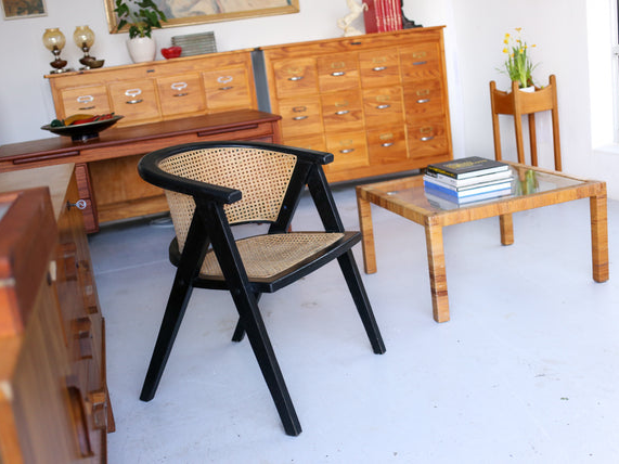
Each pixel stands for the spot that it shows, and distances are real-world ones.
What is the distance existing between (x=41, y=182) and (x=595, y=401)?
1568mm

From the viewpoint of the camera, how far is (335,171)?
4.75 metres

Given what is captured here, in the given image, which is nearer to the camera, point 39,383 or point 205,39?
point 39,383

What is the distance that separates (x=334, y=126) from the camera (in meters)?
4.73

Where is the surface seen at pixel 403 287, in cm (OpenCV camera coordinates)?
(39, 23, 276)

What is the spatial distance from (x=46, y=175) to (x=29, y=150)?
74.1 inches

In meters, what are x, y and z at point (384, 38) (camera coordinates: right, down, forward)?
(0.53, -1.37, 4.74)

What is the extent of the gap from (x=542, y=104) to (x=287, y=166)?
2.42m

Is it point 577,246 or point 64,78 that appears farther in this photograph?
point 64,78

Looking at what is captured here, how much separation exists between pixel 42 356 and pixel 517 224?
9.62 ft

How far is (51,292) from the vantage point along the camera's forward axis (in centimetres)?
103

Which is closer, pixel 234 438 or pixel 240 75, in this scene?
pixel 234 438

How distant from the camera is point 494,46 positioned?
4.81m

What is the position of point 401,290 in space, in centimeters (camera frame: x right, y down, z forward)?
(38, 24, 274)

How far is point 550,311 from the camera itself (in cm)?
234

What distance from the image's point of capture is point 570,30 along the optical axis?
395cm

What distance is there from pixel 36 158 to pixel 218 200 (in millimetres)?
2238

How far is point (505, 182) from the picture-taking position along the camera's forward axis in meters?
2.56

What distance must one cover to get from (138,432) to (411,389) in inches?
31.0

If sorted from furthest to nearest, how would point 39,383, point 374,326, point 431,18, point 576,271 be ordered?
point 431,18
point 576,271
point 374,326
point 39,383

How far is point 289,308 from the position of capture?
2.71m

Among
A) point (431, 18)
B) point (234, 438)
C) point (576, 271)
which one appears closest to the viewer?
point (234, 438)

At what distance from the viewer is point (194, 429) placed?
187cm
